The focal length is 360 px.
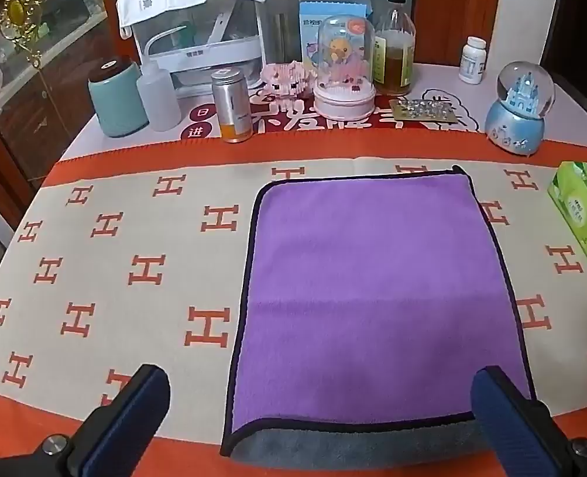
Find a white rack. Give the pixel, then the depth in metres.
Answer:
(201,17), 0.565 metres

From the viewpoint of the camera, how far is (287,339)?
1.102 feet

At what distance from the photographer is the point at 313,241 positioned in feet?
1.335

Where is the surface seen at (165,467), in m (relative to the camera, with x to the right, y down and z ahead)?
(-0.120, 0.204, 0.264)

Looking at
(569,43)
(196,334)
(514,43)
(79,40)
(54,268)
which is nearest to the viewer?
(196,334)

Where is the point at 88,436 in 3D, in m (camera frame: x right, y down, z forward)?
(-0.051, 0.047, 0.067)

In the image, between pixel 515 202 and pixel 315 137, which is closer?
pixel 515 202

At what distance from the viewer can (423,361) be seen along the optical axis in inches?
12.10

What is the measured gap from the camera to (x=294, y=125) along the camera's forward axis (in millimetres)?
576

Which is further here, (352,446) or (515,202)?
(515,202)

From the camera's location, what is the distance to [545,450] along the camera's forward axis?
0.056 m

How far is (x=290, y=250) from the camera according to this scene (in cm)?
40.1

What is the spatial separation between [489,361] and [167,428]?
0.316 m

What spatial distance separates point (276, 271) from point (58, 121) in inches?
62.89

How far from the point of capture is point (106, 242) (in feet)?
1.464

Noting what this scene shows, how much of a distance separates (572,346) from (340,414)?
0.268 meters

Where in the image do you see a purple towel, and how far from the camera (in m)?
(377, 292), 0.360 m

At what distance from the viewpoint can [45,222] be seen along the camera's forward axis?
1.611 feet

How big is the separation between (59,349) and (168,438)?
0.183 m
